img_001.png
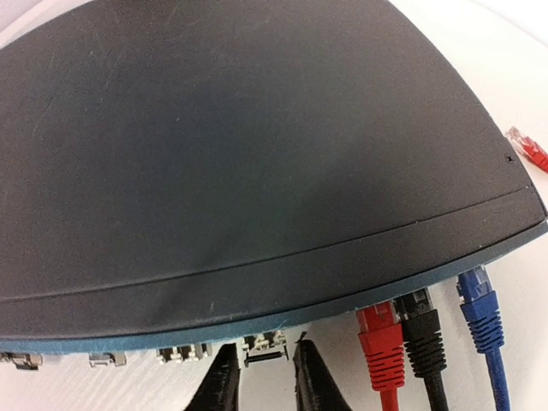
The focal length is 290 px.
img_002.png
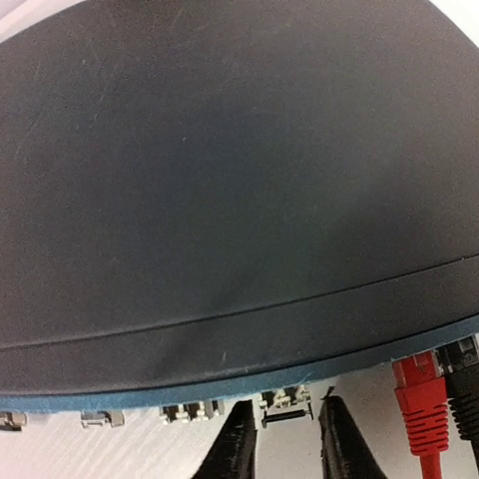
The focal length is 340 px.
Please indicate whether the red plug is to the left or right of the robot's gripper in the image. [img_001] Right
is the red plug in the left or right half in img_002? Right
